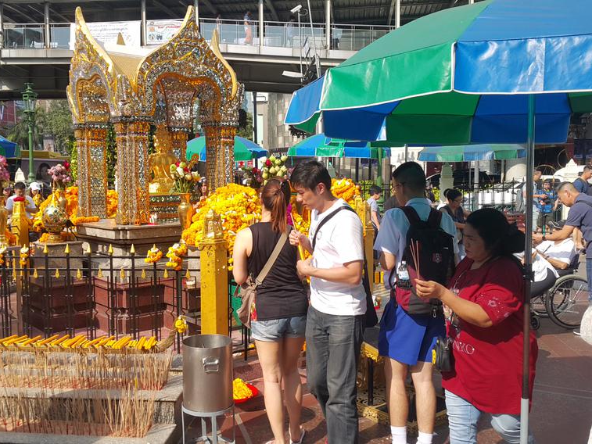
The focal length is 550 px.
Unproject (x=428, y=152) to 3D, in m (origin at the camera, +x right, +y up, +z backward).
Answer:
(3.83, 2.01, -15.78)

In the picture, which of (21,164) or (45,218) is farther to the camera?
(21,164)

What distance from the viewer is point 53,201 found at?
30.6ft

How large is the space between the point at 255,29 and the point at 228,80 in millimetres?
19323

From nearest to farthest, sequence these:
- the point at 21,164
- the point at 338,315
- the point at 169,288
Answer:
1. the point at 338,315
2. the point at 169,288
3. the point at 21,164

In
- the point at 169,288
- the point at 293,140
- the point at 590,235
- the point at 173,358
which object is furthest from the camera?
the point at 293,140

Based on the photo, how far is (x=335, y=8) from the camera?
32495 mm

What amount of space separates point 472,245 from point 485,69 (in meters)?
0.94

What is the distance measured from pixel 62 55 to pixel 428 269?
1066 inches

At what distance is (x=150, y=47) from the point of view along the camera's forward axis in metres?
11.2

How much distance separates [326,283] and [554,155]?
33312mm

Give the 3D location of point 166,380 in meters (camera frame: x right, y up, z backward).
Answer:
(-1.03, -1.27, -4.39)

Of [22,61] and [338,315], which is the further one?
[22,61]

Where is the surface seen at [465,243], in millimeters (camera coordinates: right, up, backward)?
(893, -113, -2885)

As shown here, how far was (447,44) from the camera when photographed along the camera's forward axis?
2.36 meters

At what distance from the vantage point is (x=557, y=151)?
106 ft

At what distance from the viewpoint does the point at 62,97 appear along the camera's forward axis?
32.8 m

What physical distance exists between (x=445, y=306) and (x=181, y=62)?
7437mm

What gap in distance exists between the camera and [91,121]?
1024 cm

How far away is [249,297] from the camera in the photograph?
376cm

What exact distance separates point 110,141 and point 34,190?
7153 mm

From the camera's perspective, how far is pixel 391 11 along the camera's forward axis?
32550mm

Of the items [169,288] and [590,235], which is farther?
[169,288]
